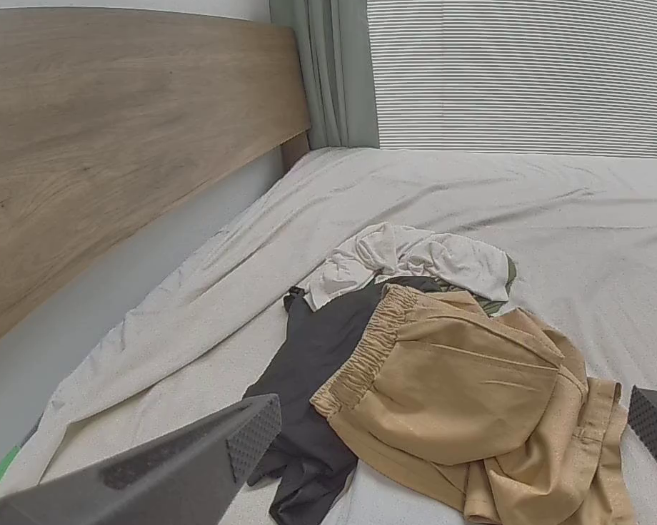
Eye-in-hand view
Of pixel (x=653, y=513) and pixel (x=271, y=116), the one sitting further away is pixel (x=271, y=116).
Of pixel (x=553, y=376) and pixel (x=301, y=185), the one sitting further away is pixel (x=301, y=185).
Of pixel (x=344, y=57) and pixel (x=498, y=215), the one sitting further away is pixel (x=344, y=57).
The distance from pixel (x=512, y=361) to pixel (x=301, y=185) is 85.9 centimetres.
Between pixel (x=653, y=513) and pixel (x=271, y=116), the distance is 123.4 centimetres.
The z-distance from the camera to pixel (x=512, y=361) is 29.5 centimetres.
